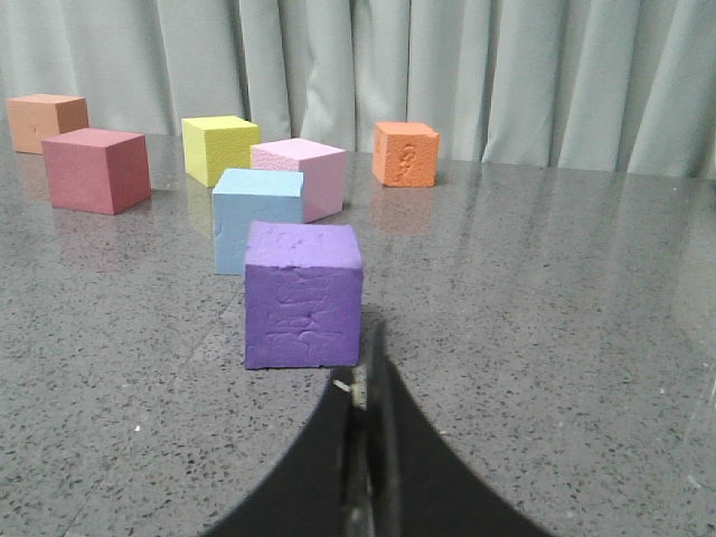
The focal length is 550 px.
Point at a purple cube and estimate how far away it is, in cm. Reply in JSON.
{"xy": [304, 269], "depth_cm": 26.5}
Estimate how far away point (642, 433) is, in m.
0.257
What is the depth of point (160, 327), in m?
0.318
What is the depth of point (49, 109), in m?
0.624
